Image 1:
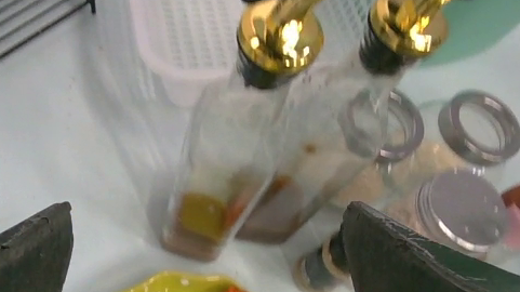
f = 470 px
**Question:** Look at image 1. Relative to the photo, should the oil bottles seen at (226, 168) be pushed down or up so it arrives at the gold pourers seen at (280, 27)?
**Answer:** up

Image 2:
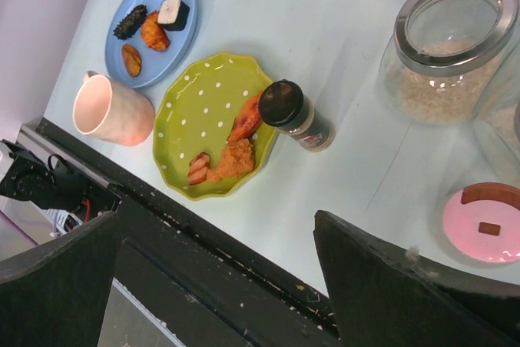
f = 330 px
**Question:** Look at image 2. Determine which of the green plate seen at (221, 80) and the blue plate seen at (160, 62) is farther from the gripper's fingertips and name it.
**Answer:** the blue plate

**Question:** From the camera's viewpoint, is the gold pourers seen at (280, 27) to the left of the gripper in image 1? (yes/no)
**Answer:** no

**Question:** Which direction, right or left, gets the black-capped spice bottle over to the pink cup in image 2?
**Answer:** left

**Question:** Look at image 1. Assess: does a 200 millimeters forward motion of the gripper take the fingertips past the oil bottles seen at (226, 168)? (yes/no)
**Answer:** yes

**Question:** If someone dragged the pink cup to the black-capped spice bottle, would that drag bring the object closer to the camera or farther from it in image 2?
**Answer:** closer

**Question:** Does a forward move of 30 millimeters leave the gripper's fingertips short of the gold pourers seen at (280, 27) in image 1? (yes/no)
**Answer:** yes

